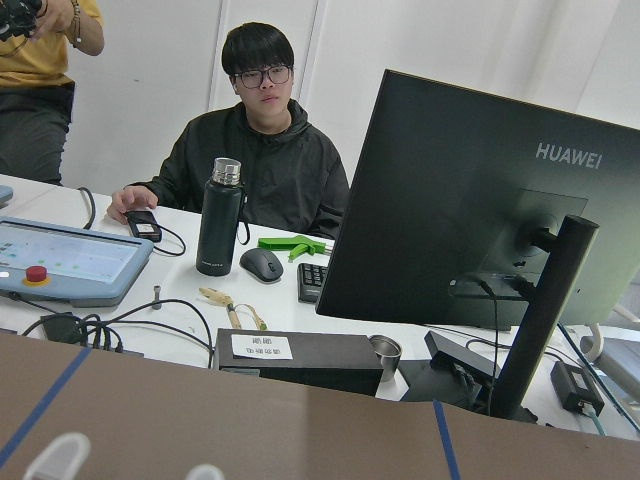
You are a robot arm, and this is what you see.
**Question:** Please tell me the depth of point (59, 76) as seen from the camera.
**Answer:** ~1483 mm

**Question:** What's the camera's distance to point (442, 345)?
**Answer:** ~734 mm

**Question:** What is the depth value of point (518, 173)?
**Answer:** ~567 mm

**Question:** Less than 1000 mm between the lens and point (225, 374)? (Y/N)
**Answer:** Y

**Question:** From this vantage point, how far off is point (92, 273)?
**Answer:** ~774 mm

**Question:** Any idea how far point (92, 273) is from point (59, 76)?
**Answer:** ~1024 mm

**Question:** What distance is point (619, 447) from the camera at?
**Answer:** ~539 mm

